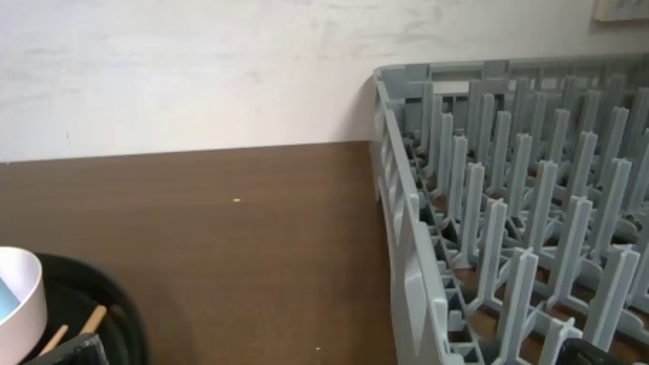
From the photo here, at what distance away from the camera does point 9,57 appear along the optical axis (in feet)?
1.925

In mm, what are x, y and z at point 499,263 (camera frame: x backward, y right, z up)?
(-358, 137, -63)

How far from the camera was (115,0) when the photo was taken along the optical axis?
0.558 m

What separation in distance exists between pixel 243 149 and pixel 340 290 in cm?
32.3

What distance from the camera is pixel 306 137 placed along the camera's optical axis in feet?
2.114

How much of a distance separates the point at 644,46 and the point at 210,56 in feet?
1.861

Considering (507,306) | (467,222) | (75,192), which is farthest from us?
(75,192)

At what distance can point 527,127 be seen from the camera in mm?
587

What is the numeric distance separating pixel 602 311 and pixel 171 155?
0.538m

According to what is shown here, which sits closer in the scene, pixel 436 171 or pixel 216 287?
pixel 216 287

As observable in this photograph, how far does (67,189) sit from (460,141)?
0.468 meters

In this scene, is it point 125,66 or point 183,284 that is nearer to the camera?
point 183,284

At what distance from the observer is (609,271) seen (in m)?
0.254

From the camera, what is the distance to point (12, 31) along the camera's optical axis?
57.3 centimetres

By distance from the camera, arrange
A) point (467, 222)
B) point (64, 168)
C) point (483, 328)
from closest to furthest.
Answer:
point (483, 328) < point (467, 222) < point (64, 168)

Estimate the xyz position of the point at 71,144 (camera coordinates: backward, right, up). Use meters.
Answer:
(-0.643, -0.354, 0.054)

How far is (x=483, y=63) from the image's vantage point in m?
0.599

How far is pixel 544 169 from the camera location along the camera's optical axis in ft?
1.129

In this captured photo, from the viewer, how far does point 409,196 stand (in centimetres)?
28.5

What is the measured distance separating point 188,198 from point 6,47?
315 millimetres

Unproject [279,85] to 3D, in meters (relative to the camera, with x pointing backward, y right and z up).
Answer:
(-0.611, -0.060, 0.127)

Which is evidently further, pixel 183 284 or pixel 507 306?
pixel 183 284

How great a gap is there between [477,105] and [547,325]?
0.382 meters
